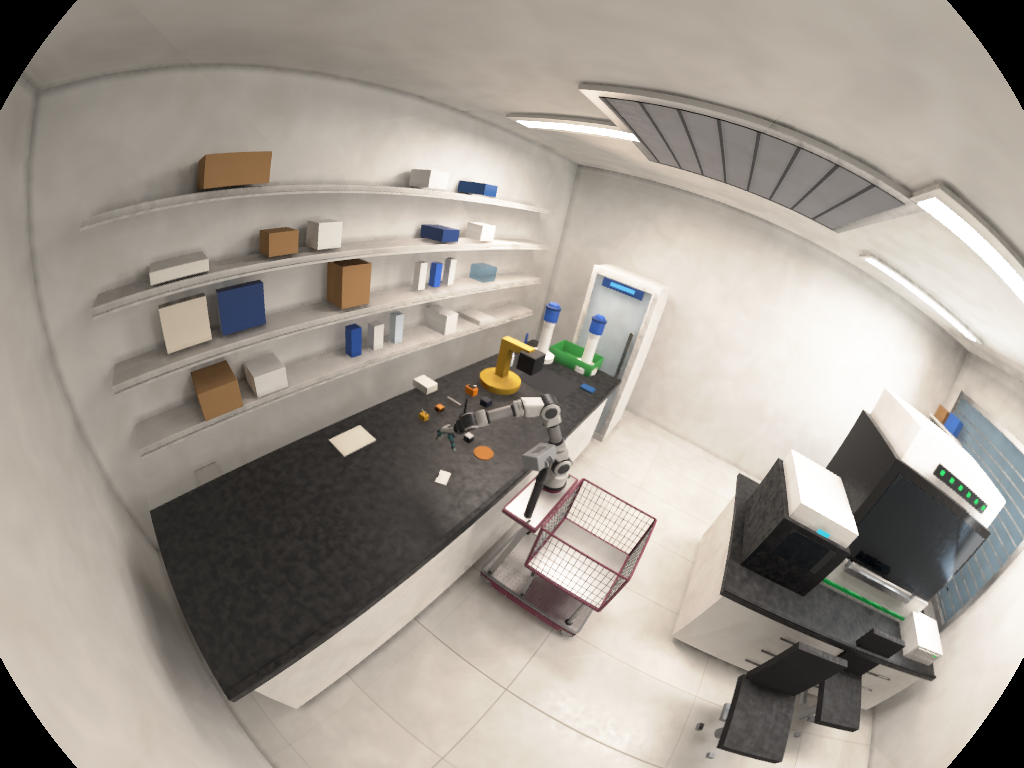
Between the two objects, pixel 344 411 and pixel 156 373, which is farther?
pixel 344 411

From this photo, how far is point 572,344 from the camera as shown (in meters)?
3.664

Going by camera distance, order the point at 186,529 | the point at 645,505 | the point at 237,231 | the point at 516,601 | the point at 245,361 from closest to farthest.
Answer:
the point at 186,529
the point at 237,231
the point at 245,361
the point at 516,601
the point at 645,505

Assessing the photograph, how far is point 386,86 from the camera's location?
5.214ft

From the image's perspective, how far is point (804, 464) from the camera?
1.731 meters

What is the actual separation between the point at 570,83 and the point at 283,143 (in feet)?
5.220

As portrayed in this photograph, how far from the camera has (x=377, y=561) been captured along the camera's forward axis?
1.325 meters

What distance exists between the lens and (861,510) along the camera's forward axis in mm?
1275

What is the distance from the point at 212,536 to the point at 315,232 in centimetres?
170.7

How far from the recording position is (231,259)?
55.53 inches

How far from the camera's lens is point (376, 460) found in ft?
6.079

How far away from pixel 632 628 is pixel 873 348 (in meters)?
3.987

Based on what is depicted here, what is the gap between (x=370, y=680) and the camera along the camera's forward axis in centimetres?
139.1

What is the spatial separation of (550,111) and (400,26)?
1338mm

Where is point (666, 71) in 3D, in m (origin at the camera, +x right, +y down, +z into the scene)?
(0.585, -1.182, 0.854)

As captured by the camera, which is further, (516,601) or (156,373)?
(516,601)

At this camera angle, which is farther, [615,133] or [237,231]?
[615,133]

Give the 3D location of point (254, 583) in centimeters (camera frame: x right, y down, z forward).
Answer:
(-108.6, 84.1, 102.2)

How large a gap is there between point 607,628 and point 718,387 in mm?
3147

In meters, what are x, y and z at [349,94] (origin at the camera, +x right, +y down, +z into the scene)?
(-1.003, -1.786, 1.468)

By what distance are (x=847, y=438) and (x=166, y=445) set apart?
176.12 inches

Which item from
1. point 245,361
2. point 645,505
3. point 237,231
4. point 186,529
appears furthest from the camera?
point 645,505

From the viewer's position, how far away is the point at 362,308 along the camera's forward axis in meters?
2.122
